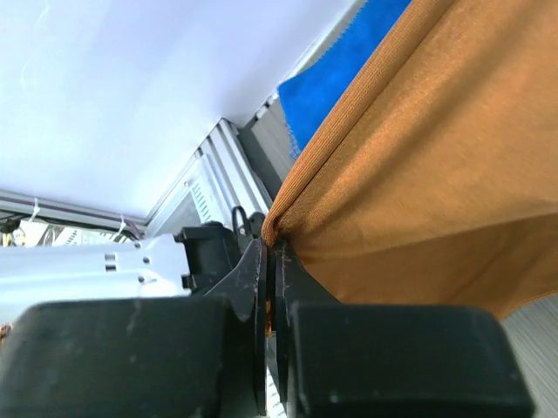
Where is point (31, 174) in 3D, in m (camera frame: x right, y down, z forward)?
(-0.386, -0.053, 0.524)

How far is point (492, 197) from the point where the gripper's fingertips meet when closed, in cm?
12.7

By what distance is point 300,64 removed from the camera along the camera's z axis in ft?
1.804

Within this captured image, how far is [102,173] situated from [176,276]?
0.364 meters

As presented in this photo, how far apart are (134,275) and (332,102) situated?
278 millimetres

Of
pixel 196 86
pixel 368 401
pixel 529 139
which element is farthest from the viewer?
pixel 196 86

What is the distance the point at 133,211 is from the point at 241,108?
0.968 feet

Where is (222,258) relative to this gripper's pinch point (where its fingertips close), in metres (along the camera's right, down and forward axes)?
(-0.057, 0.033, 0.203)

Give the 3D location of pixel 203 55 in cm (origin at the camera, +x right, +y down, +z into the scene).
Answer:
(-11.6, -23.2, 51.3)

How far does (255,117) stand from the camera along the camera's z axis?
22.83 inches

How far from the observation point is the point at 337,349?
0.104ft

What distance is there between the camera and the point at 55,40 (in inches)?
16.50

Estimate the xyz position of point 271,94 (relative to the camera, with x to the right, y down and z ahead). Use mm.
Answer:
(-15, -203, 607)

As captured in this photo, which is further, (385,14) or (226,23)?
(226,23)

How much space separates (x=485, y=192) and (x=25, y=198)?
62.8 cm

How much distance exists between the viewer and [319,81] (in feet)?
1.358

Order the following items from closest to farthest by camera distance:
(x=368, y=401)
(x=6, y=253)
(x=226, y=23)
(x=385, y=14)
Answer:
1. (x=368, y=401)
2. (x=6, y=253)
3. (x=385, y=14)
4. (x=226, y=23)

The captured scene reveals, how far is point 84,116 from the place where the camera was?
50.3 cm

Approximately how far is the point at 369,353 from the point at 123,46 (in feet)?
1.751

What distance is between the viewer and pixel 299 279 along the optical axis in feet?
0.322

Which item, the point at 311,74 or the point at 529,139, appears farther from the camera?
the point at 311,74

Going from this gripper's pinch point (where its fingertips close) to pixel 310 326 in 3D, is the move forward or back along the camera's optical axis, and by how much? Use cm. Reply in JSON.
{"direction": "back", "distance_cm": 11.4}

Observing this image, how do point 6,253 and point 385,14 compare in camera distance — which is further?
point 385,14

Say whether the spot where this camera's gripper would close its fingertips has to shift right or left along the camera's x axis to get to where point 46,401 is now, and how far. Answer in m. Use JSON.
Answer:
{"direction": "left", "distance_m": 0.017}

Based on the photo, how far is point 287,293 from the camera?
0.087 meters

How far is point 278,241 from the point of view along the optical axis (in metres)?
0.142

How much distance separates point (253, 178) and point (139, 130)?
213 mm
